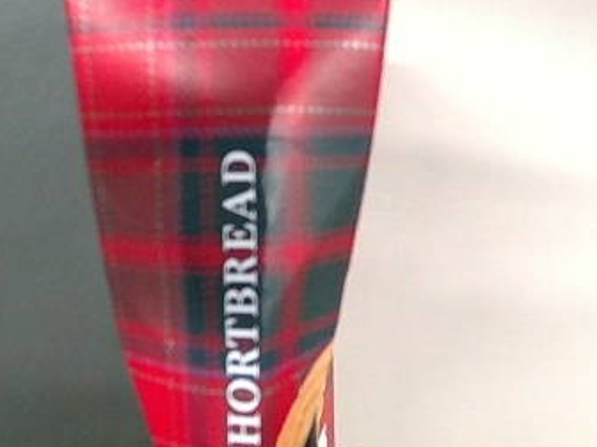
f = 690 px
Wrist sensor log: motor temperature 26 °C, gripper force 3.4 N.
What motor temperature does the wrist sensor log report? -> The motor temperature is 26 °C.
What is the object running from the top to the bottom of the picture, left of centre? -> It is a package of shortbread.
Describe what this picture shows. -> A close-up of a red tartan shortbread package, with a dark grey surface to its left and a pale off-white surface to its right.
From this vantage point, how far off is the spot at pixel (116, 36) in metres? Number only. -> 0.082
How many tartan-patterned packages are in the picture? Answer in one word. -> One
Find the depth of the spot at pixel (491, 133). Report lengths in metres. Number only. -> 0.274
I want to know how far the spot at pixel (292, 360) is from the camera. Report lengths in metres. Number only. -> 0.096
